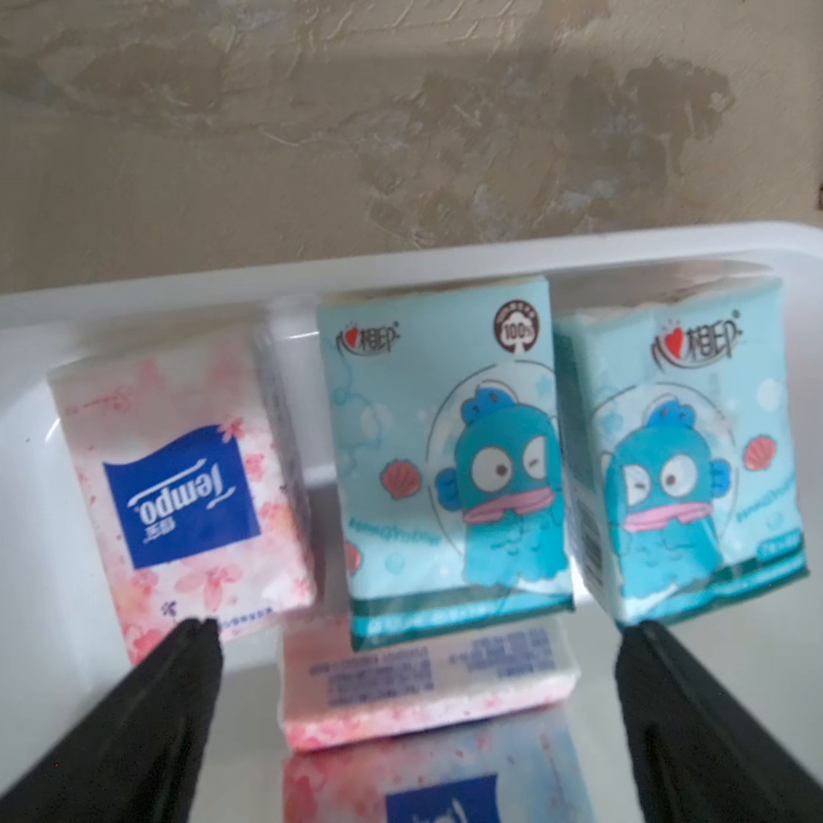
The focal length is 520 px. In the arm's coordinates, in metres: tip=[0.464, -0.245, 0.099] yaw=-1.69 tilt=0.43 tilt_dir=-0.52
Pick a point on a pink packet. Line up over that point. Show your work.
Pink packet: at (172, 420)
Going straight down, the gripper lands at: (410, 591)
Offset right in the picture ≈ -0.053 m
Offset up in the picture ≈ 0.033 m
Picture right, in the arm's axes = (cos(yaw), sin(yaw)) = (cos(-1.69), sin(-1.69)) = (-0.119, -0.993)
Picture up, in the arm's axes = (-sin(yaw), cos(yaw)) = (0.993, -0.119)
Move = offset right × picture right + offset up × picture up = -0.053 × (-0.119, -0.993) + 0.033 × (0.993, -0.119) = (0.039, 0.049) m
Target = tip + move = (0.464, -0.245) + (0.039, 0.049) = (0.503, -0.196) m
Distance to move = √(0.039² + 0.049²) = 0.063 m
Already lined up (within 0.02 m)? 0.063 ≥ 0.02, so no
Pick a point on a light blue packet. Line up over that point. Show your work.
Light blue packet: at (673, 378)
Going straight down, the gripper lands at: (410, 591)
Offset right in the picture ≈ 0.058 m
Offset up in the picture ≈ 0.042 m
Picture right, in the arm's axes = (cos(yaw), sin(yaw)) = (cos(-1.69), sin(-1.69)) = (-0.119, -0.993)
Picture up, in the arm's axes = (-sin(yaw), cos(yaw)) = (0.993, -0.119)
Move = offset right × picture right + offset up × picture up = 0.058 × (-0.119, -0.993) + 0.042 × (0.993, -0.119) = (0.035, -0.063) m
Target = tip + move = (0.464, -0.245) + (0.035, -0.063) = (0.499, -0.308) m
Distance to move = √(0.035² + (-0.063)²) = 0.072 m
Already lined up (within 0.02 m)? 0.072 ≥ 0.02, so no
